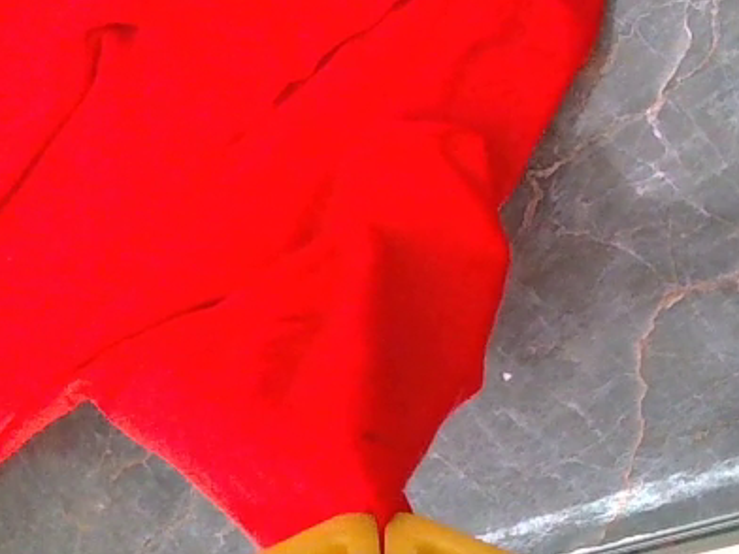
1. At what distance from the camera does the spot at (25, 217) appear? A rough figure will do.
41 cm
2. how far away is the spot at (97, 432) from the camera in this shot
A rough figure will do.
45 cm
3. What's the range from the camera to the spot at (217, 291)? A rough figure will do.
34 cm
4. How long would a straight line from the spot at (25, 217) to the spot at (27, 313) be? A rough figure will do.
6 cm
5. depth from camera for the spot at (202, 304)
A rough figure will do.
34 cm
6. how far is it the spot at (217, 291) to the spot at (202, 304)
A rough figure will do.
1 cm
